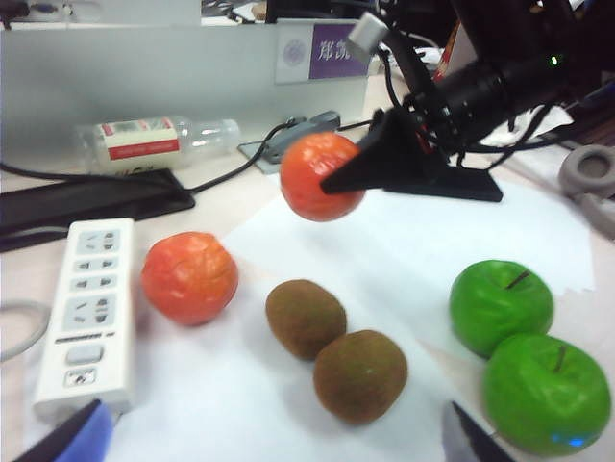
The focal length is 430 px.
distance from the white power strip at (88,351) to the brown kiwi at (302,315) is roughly six inches
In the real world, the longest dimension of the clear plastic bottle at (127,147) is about eight inches.
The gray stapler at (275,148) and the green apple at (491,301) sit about fifteen inches from each other.
